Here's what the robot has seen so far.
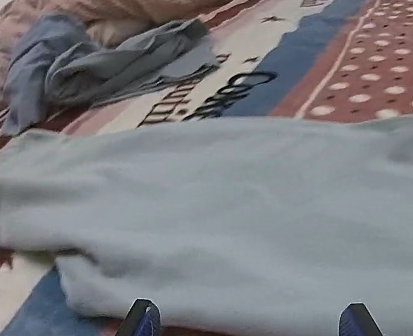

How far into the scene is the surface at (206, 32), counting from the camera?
651 millimetres
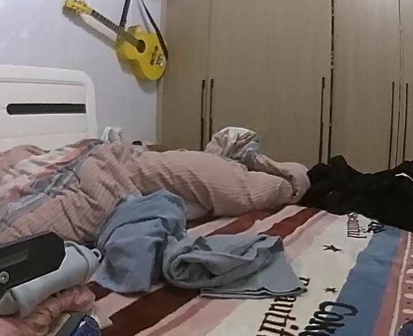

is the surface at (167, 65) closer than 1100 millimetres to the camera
No
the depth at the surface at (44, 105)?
1761 millimetres
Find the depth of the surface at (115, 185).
973 millimetres
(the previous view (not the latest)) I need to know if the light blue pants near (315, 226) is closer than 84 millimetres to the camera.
No
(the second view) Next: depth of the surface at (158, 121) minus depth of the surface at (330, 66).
671 millimetres
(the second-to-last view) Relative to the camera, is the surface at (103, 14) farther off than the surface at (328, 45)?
Yes
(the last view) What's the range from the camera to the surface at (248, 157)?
1400 millimetres
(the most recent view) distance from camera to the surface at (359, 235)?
935 millimetres
